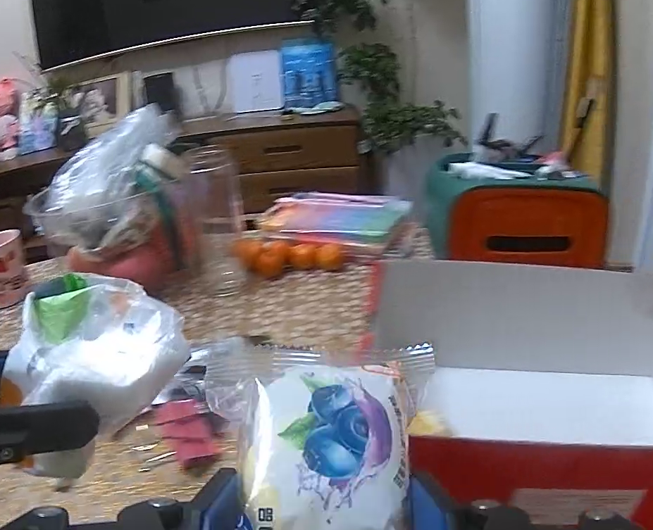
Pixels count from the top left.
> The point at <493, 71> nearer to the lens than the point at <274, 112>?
yep
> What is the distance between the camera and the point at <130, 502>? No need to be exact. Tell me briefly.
35 cm.
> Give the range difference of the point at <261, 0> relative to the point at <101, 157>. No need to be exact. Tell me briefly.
The gap is 117 cm.
